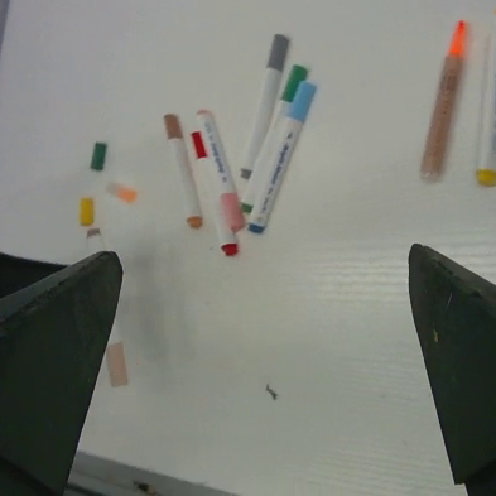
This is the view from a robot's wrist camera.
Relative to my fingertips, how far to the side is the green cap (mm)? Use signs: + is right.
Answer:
-191
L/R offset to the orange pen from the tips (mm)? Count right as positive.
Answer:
+109
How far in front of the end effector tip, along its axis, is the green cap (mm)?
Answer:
304
